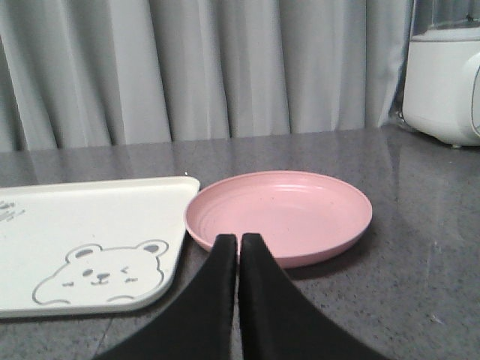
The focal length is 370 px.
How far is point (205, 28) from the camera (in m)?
0.713
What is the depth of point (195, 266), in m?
0.352
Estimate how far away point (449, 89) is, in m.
0.575
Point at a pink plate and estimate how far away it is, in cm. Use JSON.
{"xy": [309, 217], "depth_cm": 41.7}
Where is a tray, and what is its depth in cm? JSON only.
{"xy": [88, 247], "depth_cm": 39.5}
